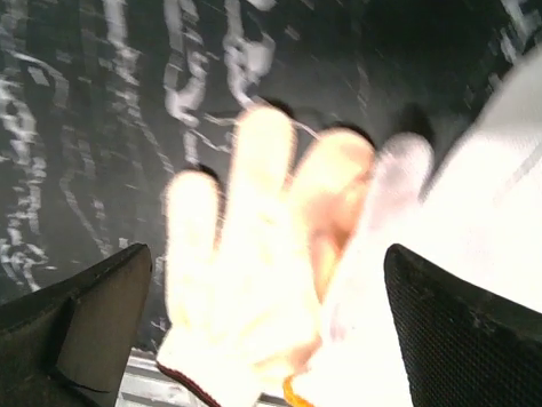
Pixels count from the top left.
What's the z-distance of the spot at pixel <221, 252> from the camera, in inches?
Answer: 10.4in
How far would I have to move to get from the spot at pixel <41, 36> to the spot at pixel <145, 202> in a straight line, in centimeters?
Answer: 11.3cm
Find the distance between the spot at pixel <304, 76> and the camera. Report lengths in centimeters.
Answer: 21.1cm
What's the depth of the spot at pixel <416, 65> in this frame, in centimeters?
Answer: 19.2cm
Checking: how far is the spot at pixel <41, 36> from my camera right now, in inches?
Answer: 10.1in
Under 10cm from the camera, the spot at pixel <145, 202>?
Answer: no
